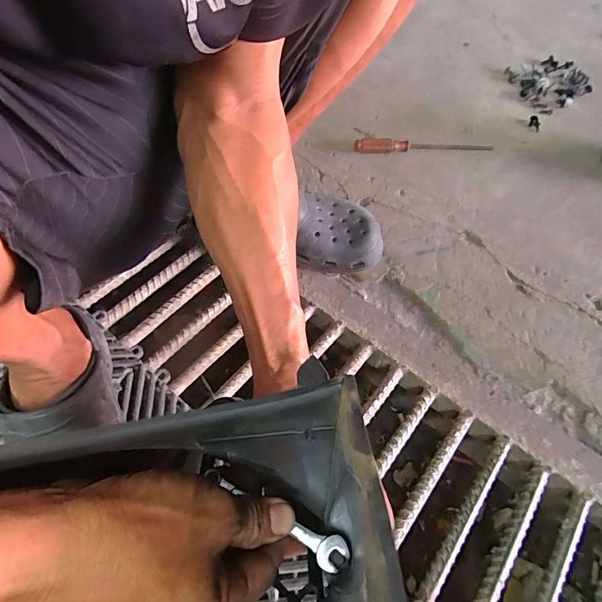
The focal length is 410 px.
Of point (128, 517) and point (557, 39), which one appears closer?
point (128, 517)

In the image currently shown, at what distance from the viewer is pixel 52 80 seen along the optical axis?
23.7 cm

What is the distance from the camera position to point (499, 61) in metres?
0.90

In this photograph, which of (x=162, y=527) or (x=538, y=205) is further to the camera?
(x=538, y=205)

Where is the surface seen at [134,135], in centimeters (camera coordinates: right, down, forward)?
(-12.6, -12.5, 31.2)

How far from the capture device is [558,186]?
66.4cm

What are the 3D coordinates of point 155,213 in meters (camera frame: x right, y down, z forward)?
(-0.135, -0.081, 0.384)

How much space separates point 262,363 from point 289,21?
0.24 m

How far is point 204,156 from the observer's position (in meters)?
0.32

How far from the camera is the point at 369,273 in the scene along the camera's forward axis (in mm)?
581

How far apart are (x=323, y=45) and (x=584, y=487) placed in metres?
0.51

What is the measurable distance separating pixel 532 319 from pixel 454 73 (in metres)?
0.60

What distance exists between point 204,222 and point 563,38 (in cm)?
116.5

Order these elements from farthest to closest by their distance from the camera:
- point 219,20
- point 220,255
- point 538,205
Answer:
point 538,205, point 220,255, point 219,20

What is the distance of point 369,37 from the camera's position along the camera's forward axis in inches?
13.56

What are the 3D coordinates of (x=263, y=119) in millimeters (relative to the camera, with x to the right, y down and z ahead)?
(-28, -138, 313)

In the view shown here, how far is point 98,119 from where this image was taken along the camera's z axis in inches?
10.89

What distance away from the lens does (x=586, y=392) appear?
0.48 meters

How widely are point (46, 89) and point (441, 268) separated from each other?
48.4 cm

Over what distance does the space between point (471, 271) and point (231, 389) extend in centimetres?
35.7

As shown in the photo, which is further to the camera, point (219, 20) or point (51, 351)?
point (51, 351)

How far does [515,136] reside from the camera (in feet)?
2.39

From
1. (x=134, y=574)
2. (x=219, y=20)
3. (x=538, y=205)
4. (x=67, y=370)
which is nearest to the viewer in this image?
(x=134, y=574)
